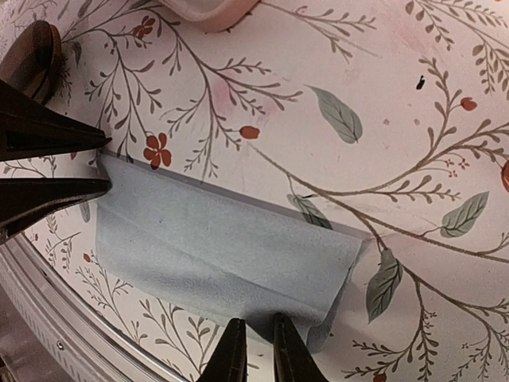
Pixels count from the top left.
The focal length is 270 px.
L/R of the oblong pink hard-shell case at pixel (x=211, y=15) w.r.t. gripper:
Left
L/R of the light-blue cloth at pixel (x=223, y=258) w.r.t. gripper:
Left
tool tip to the light-blue cloth along axis:
0.027 meters
gripper advance to level with the oblong pink hard-shell case:
0.052 meters
